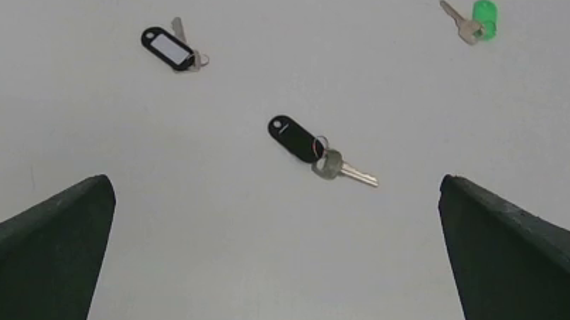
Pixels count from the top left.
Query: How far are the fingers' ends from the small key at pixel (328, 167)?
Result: About 277 millimetres.
